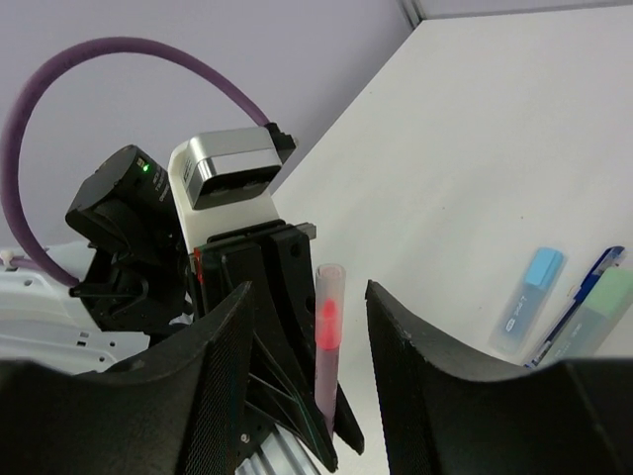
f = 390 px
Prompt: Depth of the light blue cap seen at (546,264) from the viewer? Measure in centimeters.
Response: Somewhere near 37.6 centimeters.

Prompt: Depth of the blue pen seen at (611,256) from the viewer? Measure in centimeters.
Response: Somewhere near 35.7 centimeters.

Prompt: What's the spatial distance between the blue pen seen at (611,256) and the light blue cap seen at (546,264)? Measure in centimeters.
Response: I'd say 5.4 centimeters.

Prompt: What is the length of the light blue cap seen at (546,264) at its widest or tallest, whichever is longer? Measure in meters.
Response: It's about 0.041 meters long.

